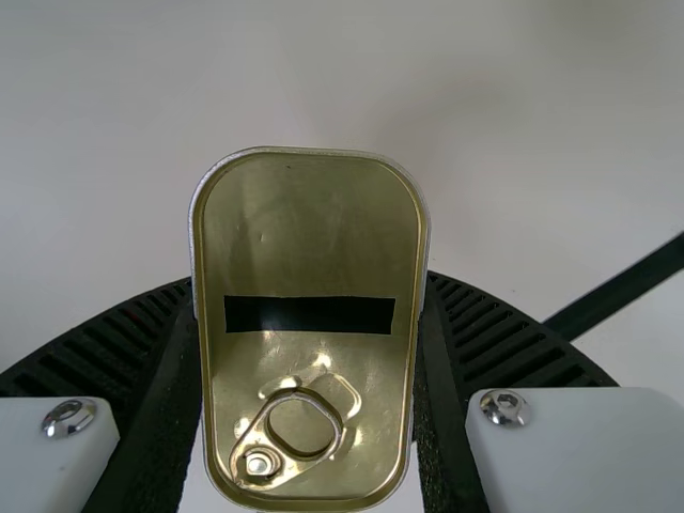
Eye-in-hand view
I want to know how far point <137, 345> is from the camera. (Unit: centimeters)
roughly 8.7 centimeters
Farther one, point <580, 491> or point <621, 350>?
point <621, 350>
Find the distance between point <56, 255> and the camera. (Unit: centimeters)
roughly 23.7 centimeters
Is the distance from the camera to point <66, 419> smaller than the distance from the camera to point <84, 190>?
yes
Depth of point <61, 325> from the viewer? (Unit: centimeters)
roughly 24.2 centimeters
